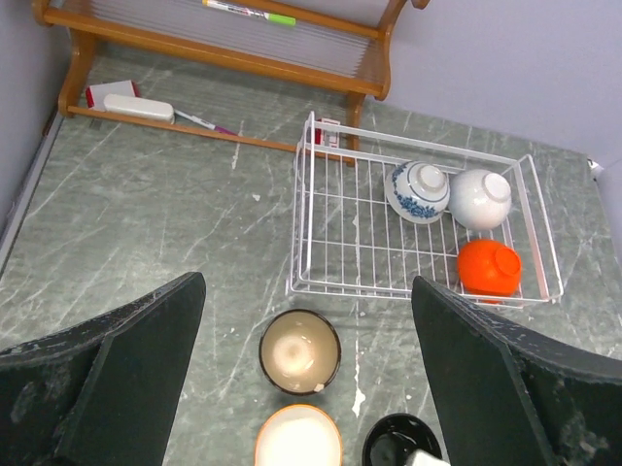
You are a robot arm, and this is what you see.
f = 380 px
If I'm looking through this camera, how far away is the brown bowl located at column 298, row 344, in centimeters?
55.7 centimeters

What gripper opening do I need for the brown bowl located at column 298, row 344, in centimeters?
11.0 centimeters

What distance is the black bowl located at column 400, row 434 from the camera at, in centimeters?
53.3 centimeters

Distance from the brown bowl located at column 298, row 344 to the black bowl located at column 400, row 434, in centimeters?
19.1 centimeters

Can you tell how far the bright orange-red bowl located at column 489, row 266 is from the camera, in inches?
23.5 inches

